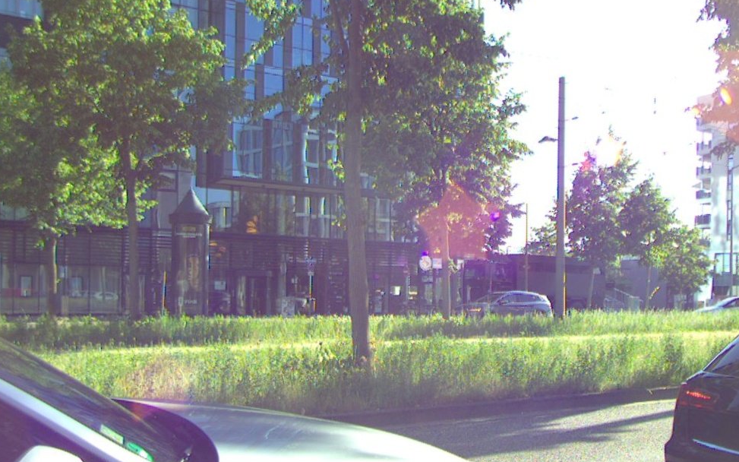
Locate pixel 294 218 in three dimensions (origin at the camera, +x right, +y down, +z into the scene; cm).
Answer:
(-561, -87, 5535)

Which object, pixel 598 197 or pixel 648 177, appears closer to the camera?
pixel 648 177

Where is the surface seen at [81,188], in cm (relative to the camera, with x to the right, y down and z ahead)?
(-1204, -168, 3106)

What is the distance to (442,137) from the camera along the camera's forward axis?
75.8ft

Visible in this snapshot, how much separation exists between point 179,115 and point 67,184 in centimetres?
942

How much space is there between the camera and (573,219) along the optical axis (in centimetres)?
4423

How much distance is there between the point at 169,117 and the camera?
751 inches

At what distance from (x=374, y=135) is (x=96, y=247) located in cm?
2687

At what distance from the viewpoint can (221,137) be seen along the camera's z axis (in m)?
21.3

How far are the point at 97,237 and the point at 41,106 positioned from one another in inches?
998

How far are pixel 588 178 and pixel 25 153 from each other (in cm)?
3341

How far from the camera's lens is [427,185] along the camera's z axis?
23.6m

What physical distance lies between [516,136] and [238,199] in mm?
36544

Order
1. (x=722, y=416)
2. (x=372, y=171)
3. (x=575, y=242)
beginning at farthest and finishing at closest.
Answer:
(x=575, y=242) → (x=372, y=171) → (x=722, y=416)

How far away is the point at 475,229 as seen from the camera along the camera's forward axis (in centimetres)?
3928

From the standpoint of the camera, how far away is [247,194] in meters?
53.4

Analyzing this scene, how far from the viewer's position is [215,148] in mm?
21248

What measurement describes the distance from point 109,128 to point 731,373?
16626mm

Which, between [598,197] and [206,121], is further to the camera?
[598,197]

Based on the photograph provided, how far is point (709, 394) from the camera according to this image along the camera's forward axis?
4621mm

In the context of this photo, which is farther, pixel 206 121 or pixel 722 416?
pixel 206 121

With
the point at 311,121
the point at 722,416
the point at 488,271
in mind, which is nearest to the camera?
the point at 722,416

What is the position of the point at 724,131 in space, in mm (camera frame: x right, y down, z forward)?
(6946, -1864, 15087)
